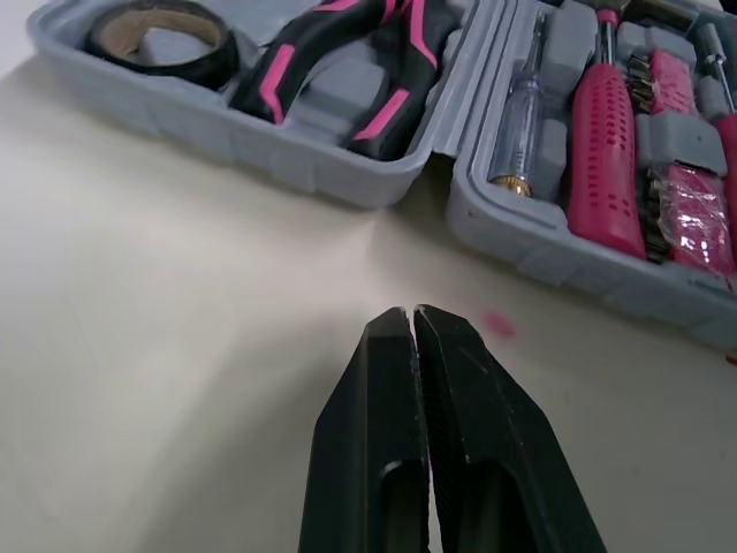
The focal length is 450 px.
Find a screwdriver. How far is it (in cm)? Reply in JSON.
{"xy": [602, 210], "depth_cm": 12.8}
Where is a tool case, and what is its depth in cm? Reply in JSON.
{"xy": [523, 230], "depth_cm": 11.9}
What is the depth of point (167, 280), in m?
0.12
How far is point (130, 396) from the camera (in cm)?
9.9
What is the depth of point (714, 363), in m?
0.13
